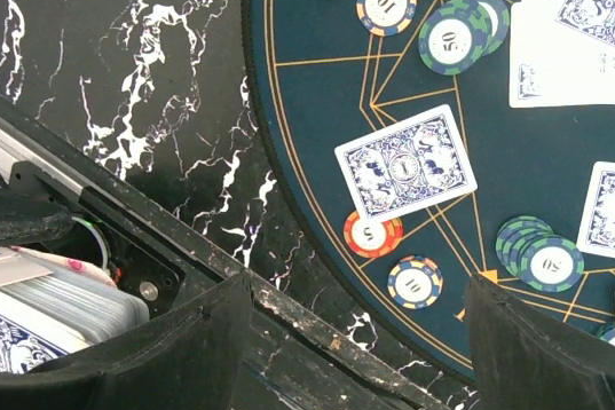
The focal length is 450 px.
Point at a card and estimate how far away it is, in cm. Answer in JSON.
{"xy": [409, 166], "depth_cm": 32.4}
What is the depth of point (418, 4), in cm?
29.2
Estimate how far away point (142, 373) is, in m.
0.076
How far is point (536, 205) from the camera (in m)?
0.314
